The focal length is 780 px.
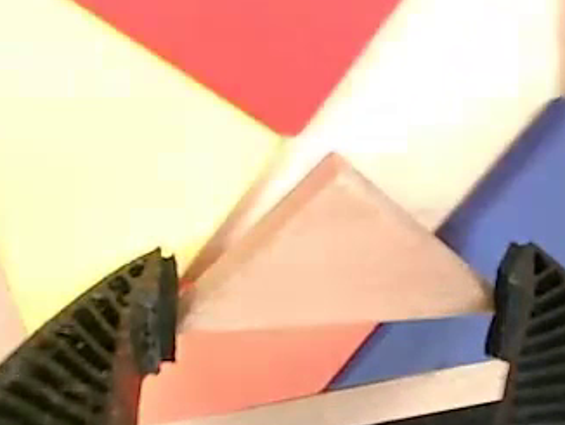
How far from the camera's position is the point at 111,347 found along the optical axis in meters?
0.107

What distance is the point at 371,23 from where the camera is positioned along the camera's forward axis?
0.123 metres

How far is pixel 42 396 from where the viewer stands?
94 millimetres

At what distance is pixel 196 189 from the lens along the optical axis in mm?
134

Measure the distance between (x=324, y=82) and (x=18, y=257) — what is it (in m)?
0.061

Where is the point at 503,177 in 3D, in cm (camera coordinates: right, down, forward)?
(3.9, -0.6, 13.9)

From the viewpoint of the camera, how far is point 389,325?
0.147 m

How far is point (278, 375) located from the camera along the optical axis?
0.149m

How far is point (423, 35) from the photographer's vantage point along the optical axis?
130mm

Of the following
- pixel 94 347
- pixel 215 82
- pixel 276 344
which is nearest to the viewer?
pixel 94 347

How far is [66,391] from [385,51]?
0.242ft

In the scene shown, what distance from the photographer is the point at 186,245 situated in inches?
5.45

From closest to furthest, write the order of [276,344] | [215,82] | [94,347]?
1. [94,347]
2. [215,82]
3. [276,344]

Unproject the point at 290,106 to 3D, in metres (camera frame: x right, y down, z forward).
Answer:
(0.001, -0.017, 0.127)

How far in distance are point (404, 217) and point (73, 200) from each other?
55 mm

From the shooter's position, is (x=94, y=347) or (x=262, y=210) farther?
(x=262, y=210)

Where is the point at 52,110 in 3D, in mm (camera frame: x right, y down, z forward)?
(-37, -17, 126)

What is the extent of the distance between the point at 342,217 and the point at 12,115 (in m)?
0.055

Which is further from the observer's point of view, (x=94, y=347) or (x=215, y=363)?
(x=215, y=363)

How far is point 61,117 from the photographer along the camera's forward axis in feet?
0.415

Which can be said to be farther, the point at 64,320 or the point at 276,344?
the point at 276,344

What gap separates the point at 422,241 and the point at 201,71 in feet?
0.143

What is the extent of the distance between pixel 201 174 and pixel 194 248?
0.014 metres
